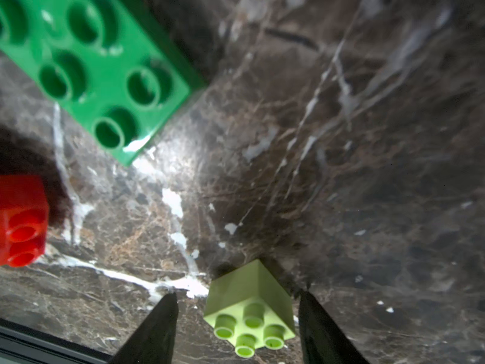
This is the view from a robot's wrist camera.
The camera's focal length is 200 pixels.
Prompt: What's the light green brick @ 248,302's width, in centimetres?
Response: About 3.7 centimetres across.

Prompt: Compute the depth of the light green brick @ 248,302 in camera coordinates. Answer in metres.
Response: Estimated at 0.087 metres.

